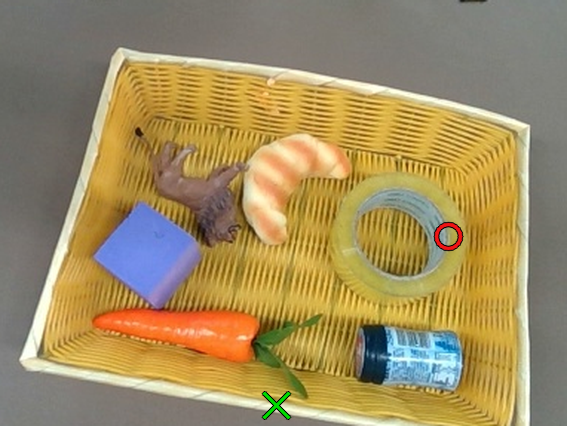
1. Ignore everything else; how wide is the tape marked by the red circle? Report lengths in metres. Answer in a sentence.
The real-world width of the tape marked by the red circle is close to 0.115 m.
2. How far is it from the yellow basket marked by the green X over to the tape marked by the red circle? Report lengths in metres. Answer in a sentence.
The actual distance between the yellow basket marked by the green X and the tape marked by the red circle is close to 0.202 m.
